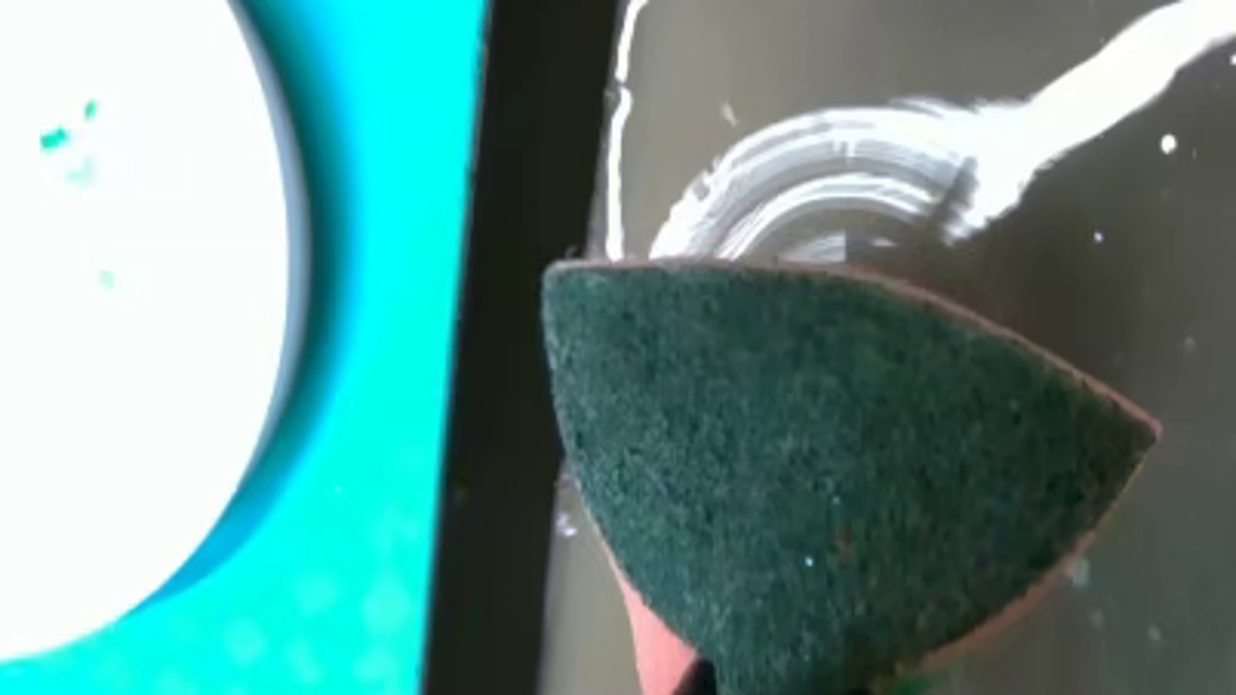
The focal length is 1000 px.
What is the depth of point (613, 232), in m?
0.197
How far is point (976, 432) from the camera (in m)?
0.089
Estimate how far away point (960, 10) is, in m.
0.178
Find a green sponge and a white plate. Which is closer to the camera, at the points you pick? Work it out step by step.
Green sponge: at (856, 465), depth: about 8.8 cm
White plate: at (44, 161), depth: about 22.1 cm
Comparison: 8.8 < 22.1
Answer: green sponge
